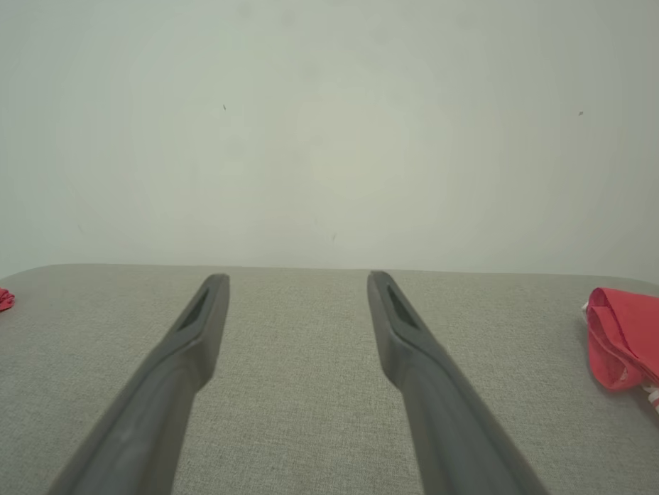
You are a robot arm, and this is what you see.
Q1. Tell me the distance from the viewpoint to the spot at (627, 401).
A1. Somewhere near 25.6 centimetres.

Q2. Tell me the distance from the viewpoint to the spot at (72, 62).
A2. Somewhere near 65.1 centimetres.

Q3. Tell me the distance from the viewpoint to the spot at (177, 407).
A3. Somewhere near 6.9 centimetres.

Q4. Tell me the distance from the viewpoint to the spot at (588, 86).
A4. Somewhere near 52.2 centimetres.

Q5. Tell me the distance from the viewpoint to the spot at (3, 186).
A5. Somewhere near 77.4 centimetres.

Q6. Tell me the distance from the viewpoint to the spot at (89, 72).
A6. Somewhere near 65.1 centimetres.

